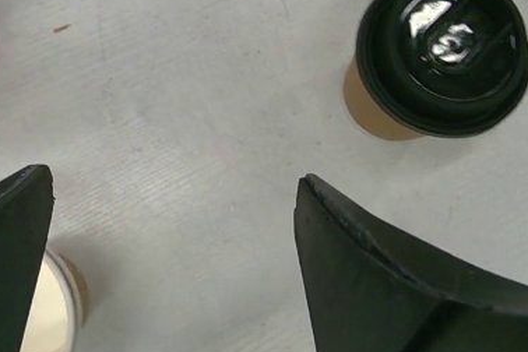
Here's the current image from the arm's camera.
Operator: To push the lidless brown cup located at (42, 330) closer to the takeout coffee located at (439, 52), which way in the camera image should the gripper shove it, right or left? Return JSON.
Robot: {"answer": "right"}
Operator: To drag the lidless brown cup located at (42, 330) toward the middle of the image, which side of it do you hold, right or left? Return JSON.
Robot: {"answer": "right"}
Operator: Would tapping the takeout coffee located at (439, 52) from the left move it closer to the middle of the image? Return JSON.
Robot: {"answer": "no"}
